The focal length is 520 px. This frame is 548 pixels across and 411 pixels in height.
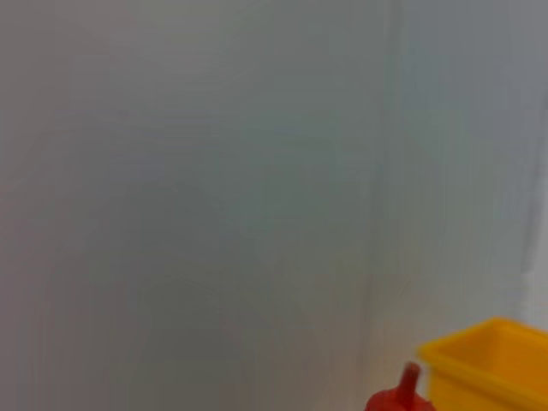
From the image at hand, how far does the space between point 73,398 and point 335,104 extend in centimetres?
36.1

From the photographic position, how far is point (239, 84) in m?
0.418

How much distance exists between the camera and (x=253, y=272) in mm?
461

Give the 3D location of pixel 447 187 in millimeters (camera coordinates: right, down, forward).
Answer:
(269, -30, 788)

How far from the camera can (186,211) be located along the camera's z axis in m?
0.387

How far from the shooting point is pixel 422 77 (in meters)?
0.712

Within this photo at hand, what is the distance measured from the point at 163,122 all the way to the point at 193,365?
193 mm

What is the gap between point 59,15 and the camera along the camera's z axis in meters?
0.295

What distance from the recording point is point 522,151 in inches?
28.73

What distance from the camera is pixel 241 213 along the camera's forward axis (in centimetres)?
43.8

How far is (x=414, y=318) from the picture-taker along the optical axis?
78.9cm

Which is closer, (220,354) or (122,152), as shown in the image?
(122,152)

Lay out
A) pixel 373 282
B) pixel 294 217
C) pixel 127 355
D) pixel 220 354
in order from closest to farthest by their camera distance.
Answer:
1. pixel 127 355
2. pixel 220 354
3. pixel 294 217
4. pixel 373 282

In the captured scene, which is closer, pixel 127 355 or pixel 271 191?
pixel 127 355

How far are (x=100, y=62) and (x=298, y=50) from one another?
0.212 meters

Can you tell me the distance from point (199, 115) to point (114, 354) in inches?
7.05

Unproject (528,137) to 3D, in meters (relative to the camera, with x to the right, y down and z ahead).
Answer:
(0.359, -0.097, 0.726)

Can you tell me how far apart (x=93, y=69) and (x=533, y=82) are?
628 millimetres

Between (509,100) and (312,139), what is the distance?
1.255 ft

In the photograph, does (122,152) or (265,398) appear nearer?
(122,152)

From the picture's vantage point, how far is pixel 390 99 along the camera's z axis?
2.100ft

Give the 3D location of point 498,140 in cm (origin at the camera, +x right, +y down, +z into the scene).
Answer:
(32.7, -9.5, 74.6)

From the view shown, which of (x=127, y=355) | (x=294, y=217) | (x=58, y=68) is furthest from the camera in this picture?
(x=294, y=217)
